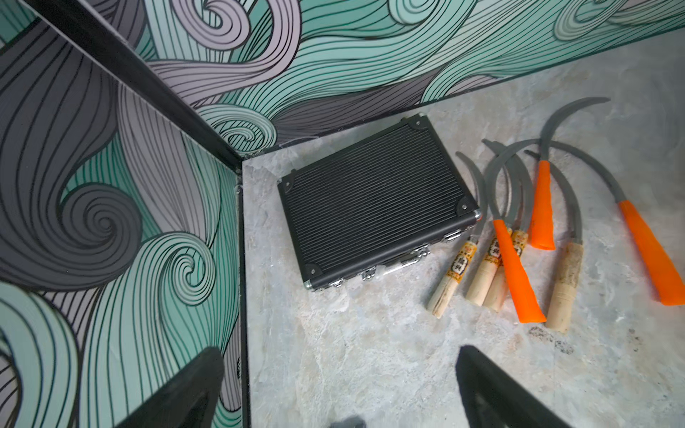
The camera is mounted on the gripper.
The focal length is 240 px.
Operator: Is the black case at (374, 204) left or right of the gripper, and by how much?
[A] left 61 millimetres
[B] right 61 millimetres
Robot: [B] right 61 millimetres
Operator: Determine if the end effector, advanced 190 millimetres along its pointing direction, would still be short of the black case at (374, 204).
[A] Yes
[B] No
Robot: [A] Yes
